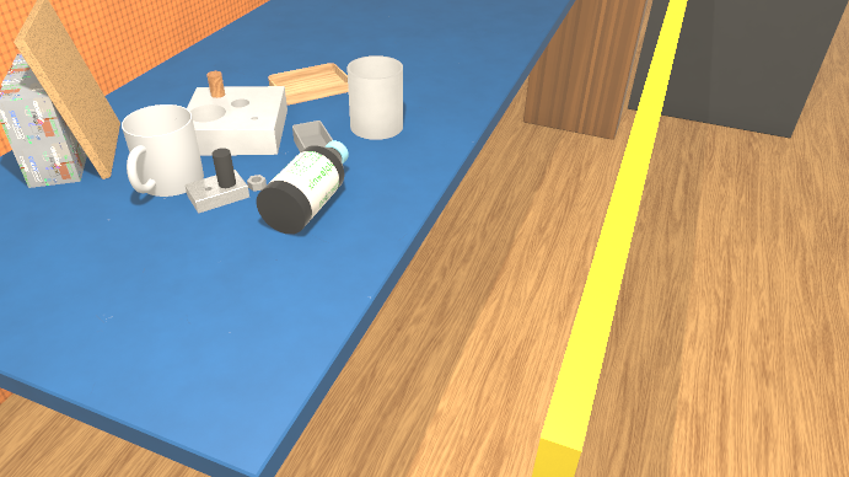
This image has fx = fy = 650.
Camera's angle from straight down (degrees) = 51
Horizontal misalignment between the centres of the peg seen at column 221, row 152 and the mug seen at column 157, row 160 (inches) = 3.3
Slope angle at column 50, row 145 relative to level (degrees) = 90
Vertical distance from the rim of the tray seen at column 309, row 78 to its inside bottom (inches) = 0.5
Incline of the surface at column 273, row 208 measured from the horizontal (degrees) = 90
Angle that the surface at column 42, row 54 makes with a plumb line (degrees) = 12
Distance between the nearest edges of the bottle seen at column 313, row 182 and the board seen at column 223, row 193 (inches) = 1.8
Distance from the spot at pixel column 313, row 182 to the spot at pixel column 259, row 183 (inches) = 4.1
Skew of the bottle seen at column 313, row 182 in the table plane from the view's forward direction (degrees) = 20
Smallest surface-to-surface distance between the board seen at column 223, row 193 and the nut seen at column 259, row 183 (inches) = 0.2
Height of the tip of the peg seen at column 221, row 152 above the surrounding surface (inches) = 1.7
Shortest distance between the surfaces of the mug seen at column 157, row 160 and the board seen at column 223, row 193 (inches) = 0.3
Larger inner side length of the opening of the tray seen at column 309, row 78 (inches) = 4.2
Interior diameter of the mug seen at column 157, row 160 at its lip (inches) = 3.0
